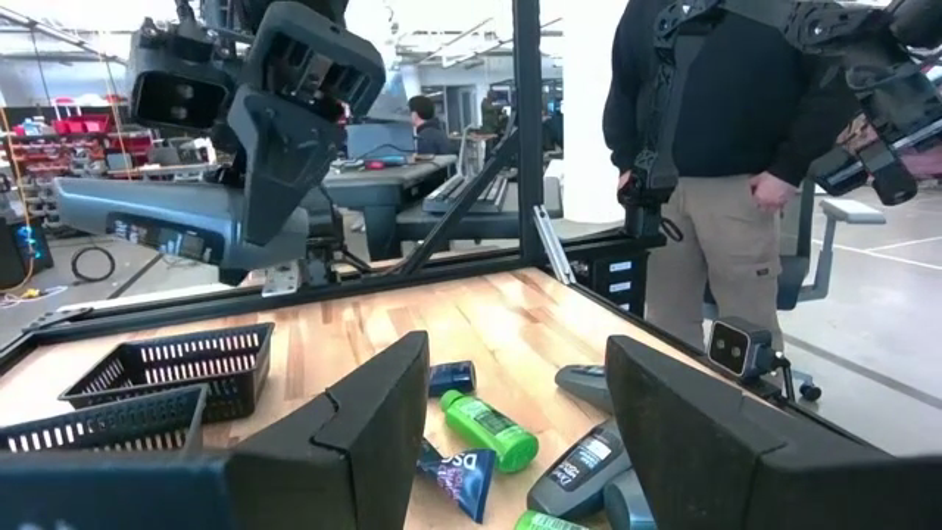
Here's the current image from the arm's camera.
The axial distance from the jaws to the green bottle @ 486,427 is 0.21 m.
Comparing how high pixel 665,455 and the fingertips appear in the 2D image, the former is lower.
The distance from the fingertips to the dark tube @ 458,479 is 0.25 m.
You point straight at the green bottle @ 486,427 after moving 0.00 m left and 0.19 m down.
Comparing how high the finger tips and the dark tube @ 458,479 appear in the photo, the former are higher.
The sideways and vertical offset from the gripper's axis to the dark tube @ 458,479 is 0.02 m left and 0.19 m down.
